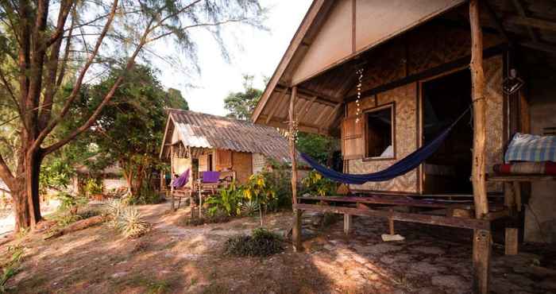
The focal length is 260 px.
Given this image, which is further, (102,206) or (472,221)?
(102,206)

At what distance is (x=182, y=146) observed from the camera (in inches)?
389

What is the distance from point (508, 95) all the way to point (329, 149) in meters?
9.69

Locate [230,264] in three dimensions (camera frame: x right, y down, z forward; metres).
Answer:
(-0.69, 1.73, 3.84)

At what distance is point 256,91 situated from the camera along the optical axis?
69.3 ft

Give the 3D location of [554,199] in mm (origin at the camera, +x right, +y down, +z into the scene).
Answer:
(4027, 771, 3828)

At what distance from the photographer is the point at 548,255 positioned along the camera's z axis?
3412 millimetres

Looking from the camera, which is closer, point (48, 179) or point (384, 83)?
point (384, 83)

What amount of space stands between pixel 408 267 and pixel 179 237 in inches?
174

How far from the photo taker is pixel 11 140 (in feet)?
29.7

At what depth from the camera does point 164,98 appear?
27.7ft

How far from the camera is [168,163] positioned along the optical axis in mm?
12609

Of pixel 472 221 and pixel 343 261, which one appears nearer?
pixel 472 221

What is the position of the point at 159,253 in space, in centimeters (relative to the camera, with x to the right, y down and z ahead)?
(-212, 191, 468)

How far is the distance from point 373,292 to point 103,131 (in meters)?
11.4

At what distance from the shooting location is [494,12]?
279 cm

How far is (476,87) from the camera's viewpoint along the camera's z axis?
238 cm

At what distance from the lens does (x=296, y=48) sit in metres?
4.02

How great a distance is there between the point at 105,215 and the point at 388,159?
8.14m

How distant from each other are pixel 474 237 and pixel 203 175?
7.15m

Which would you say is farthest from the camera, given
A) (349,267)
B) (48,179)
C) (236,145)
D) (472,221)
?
(48,179)

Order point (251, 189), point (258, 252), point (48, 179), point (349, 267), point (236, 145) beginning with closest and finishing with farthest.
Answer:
point (349, 267), point (258, 252), point (251, 189), point (236, 145), point (48, 179)

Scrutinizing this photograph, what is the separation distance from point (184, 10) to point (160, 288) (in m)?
6.74
